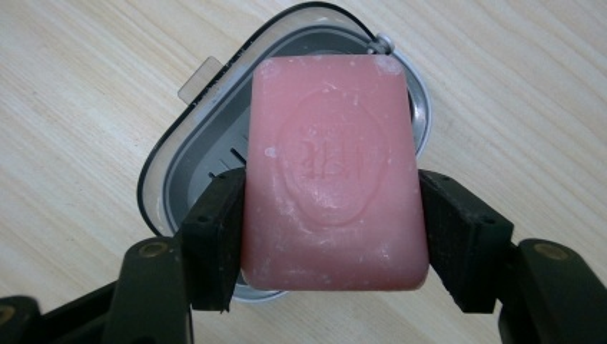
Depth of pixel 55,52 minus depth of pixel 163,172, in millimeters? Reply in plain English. Pixel 55,52 sits 34 millimeters further back.
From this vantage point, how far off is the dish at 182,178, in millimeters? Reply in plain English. That's 152 millimeters.
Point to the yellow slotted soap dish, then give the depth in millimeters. I can't see the yellow slotted soap dish here.
